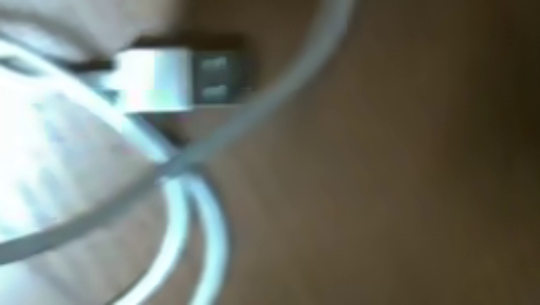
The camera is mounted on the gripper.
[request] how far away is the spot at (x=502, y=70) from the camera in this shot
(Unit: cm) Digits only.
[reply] 15.3
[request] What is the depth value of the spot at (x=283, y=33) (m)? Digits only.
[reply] 0.145
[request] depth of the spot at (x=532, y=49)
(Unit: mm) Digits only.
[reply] 152
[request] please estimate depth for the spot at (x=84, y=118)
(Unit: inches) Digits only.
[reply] 5.8
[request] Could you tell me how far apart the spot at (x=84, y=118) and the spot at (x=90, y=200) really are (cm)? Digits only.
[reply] 2.1
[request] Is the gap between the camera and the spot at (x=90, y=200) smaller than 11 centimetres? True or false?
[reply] False.
